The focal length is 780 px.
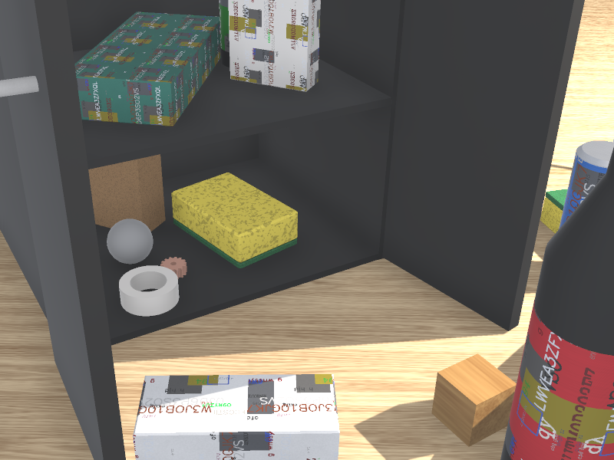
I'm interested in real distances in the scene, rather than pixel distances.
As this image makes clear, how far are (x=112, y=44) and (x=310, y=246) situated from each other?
0.879ft

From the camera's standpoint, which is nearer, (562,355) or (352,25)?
(562,355)

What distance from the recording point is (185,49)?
67.4 centimetres

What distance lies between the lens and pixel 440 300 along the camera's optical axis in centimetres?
71.8

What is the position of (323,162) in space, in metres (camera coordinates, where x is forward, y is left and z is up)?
(0.821, -0.017, 0.072)

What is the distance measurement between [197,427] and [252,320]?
1.140 ft

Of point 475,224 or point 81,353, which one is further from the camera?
point 475,224

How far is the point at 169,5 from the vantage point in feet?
2.649

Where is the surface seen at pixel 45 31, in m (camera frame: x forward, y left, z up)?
(0.356, 0.119, 0.091)

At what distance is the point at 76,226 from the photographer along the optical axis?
0.409 meters

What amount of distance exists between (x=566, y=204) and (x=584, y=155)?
5.4 cm

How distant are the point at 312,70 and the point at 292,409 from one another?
41.6 cm

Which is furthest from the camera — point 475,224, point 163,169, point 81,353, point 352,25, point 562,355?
point 163,169

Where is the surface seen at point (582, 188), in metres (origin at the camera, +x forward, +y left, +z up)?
(0.692, -0.244, 0.037)

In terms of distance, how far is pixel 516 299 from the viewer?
2.169 ft

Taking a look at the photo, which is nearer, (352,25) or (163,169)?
(352,25)

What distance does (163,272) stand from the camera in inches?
27.54

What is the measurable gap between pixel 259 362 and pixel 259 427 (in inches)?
11.83

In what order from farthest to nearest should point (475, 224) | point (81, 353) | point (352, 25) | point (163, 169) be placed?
point (163, 169) > point (352, 25) > point (475, 224) > point (81, 353)

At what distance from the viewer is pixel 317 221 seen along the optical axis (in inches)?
32.47

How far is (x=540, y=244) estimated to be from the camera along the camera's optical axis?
31.82 inches

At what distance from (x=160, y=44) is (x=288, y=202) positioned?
0.801 feet

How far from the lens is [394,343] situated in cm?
66.2
